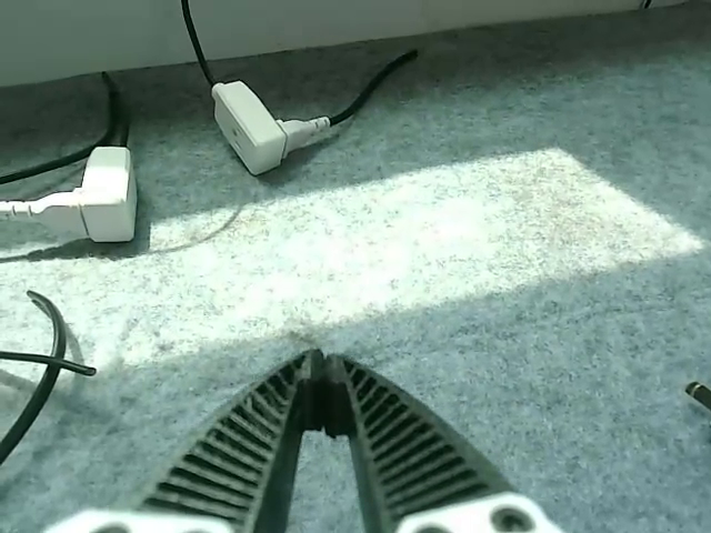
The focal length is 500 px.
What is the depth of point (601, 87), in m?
0.37
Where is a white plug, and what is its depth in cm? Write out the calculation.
Pixel: (262, 139)
Endpoints: (239, 81), (292, 149)
Size in pixels = √((292 − 239)² + (149 − 81)²) = 86 px
True size ≈ 5.0 cm
Distance from the camera = focal length × true size ÷ size in pixels = 500 × 5.0 ÷ 86 = 29.1 cm
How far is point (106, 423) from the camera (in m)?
0.20
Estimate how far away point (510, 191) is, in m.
0.29
